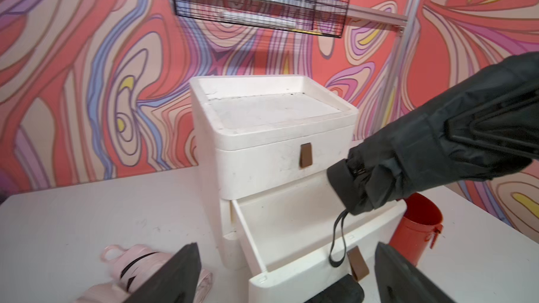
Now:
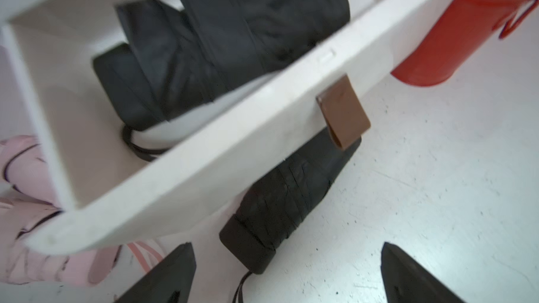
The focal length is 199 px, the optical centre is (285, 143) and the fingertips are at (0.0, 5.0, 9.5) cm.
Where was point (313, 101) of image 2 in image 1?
[344, 254]
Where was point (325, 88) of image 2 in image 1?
[350, 249]
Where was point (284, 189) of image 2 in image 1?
out of view
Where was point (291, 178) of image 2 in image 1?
out of view
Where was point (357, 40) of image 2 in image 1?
[361, 233]
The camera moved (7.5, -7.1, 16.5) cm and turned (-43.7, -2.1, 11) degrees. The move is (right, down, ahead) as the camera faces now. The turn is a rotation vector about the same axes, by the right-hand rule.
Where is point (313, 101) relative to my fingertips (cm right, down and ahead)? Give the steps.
Match in image 1: (344, 254)
Lens distortion: small
With the camera's turn undone = (344, 254) rotated by (43.7, 2.1, -11) degrees = (351, 79)
Parallax in x = 351 − 313 = 38 px
Pixels from centre = 351 − 285 = 66 px
Depth = (focal length × move right − pixels from centre × move ahead) ÷ parallax = (199 × 7.5 − 66 × 16.5) ÷ 38 = (1492.5 − 1089) ÷ 38 = 403.5 ÷ 38 = 10.6 cm
Right of the camera = (x − centre x) × depth ÷ focal length = (313 − 285) × 10.6 ÷ 199 = 1.5 cm
Down from the camera = (y − centre y) × depth ÷ focal length = (101 − 143) × 10.6 ÷ 199 = -2.2 cm
Offset = (right, down, depth) − fingertips = (1.5, -2.2, 10.6) − (0.0, 5.0, 9.5) = (1.5, -7.2, 1.1) cm
Would closing now pinch that exact spot? no
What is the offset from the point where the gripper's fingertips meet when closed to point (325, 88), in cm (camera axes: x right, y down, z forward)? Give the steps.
Match in image 1: (350, 249)
Lens distortion: small
With the camera's turn undone = (350, 249) rotated by (43.7, 2.1, -11) degrees = (357, 74)
Parallax in x = 357 − 325 = 32 px
Pixels from centre = 357 − 285 = 72 px
Depth = (focal length × move right − pixels from centre × move ahead) ÷ parallax = (199 × 7.5 − 72 × 16.5) ÷ 32 = (1492.5 − 1188) ÷ 32 = 304.5 ÷ 32 = 9.5 cm
Right of the camera ≈ 1.9 cm
Down from the camera ≈ -2.4 cm
Offset = (right, down, depth) − fingertips = (1.9, -2.4, 9.5) − (0.0, 5.0, 9.5) = (1.9, -7.4, 0.0) cm
Would closing now pinch that exact spot? no
